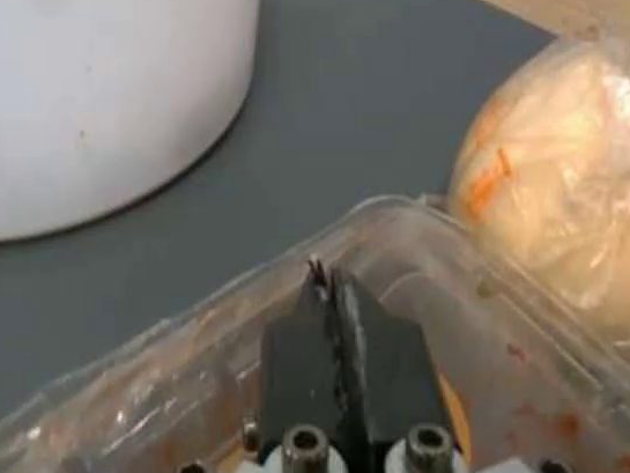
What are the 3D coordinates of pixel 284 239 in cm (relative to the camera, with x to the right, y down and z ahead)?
(-1.2, 0.1, 21.0)

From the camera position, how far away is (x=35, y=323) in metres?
0.187

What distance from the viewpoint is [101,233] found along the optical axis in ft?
0.686

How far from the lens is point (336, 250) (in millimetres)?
179

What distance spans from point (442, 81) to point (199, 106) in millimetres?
118

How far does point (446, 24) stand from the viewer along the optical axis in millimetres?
305

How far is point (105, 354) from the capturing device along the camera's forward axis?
6.90 inches

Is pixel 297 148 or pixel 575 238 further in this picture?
pixel 297 148

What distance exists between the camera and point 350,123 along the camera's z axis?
0.822ft

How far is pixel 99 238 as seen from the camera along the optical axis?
208 millimetres

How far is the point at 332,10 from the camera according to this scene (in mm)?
313

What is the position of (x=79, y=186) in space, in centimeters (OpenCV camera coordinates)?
(-8.2, -1.3, 19.2)

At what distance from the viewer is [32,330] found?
0.185m

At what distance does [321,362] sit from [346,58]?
18.7 cm

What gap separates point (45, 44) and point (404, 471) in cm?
13.2

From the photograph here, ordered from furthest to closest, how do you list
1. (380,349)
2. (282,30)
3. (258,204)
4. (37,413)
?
1. (282,30)
2. (258,204)
3. (37,413)
4. (380,349)

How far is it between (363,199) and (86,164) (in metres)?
0.103

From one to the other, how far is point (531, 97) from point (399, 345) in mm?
74

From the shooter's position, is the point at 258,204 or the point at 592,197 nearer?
the point at 592,197

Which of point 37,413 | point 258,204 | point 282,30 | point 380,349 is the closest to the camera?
point 380,349

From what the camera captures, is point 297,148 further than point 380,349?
Yes

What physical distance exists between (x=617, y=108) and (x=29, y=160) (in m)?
0.170

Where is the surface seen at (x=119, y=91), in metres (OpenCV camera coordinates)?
(-0.064, -0.035, 0.182)
